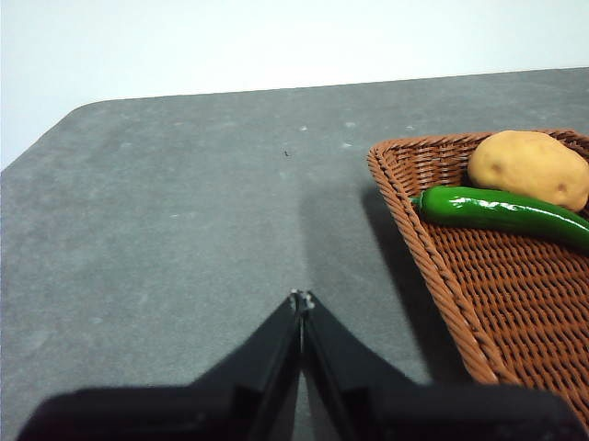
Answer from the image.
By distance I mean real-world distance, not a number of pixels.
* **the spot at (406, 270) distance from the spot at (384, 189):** 6.5 centimetres
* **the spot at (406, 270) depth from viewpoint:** 31.9 centimetres
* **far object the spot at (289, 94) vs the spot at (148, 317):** the spot at (289, 94)
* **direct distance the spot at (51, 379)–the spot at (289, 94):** 57.2 centimetres
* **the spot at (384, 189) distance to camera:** 30.8 centimetres
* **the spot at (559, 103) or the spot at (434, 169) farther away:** the spot at (559, 103)
